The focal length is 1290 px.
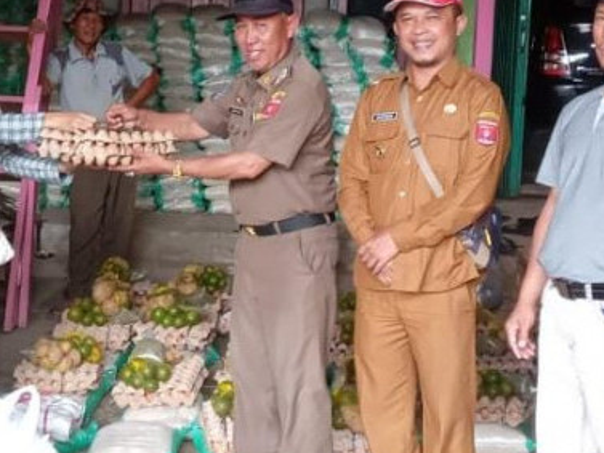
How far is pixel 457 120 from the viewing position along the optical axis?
4.01 m

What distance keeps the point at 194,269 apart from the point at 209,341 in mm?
1179

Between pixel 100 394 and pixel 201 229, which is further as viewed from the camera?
pixel 201 229

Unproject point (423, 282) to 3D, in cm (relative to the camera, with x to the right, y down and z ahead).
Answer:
(38, 17, 403)

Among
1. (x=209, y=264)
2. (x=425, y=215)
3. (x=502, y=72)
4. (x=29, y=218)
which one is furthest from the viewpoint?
(x=502, y=72)

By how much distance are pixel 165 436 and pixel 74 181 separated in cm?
313

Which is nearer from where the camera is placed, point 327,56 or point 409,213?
point 409,213

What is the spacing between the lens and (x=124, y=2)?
11.5 metres

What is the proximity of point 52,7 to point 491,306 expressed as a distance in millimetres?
3305

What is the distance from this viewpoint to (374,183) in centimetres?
424

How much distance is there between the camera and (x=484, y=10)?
8119 millimetres

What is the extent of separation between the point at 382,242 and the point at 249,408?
0.93 meters

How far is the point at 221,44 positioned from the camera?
10.4 meters

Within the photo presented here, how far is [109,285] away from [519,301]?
384cm

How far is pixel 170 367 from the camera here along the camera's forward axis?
599 centimetres

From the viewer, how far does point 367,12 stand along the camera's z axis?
455 inches

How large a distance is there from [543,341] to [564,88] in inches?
350

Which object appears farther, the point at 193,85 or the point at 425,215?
the point at 193,85

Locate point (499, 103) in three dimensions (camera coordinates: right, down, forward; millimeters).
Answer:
(610, -383, 4031)

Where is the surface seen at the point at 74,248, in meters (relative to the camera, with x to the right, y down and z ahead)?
(-1.44, 0.14, 8.14)

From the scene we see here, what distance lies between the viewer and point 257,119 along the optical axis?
4.32 m

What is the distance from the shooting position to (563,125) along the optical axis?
3819 mm

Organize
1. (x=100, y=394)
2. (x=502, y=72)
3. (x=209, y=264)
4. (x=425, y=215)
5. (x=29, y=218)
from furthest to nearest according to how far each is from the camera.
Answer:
(x=502, y=72)
(x=209, y=264)
(x=29, y=218)
(x=100, y=394)
(x=425, y=215)
